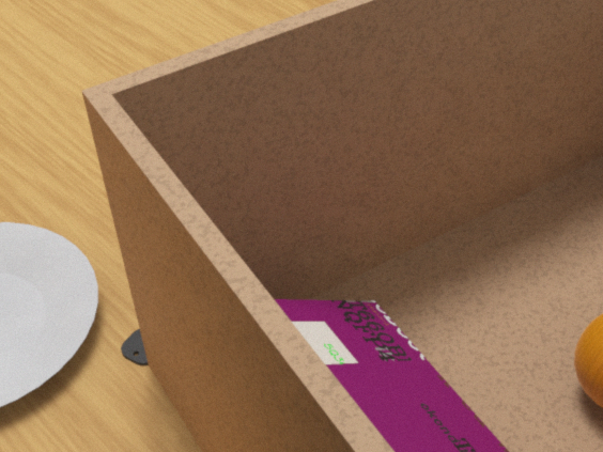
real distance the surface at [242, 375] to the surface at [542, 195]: 38.1 cm
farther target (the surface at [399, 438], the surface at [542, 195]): the surface at [542, 195]
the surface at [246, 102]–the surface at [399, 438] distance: 19.5 cm
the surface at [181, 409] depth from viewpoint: 58.3 cm
